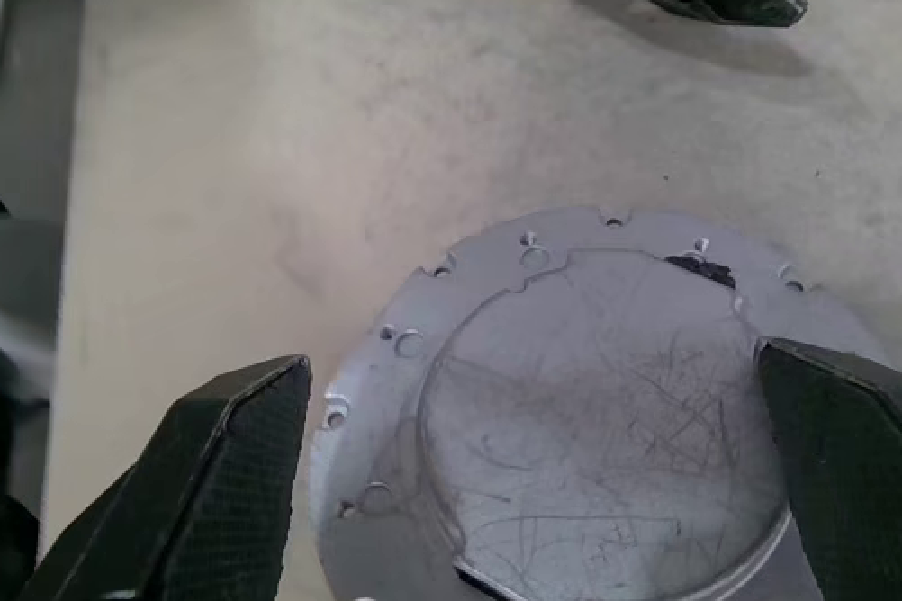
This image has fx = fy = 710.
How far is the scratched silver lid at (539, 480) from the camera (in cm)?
9.8
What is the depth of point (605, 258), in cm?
11.4
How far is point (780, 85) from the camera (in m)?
0.18
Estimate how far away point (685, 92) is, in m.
0.18
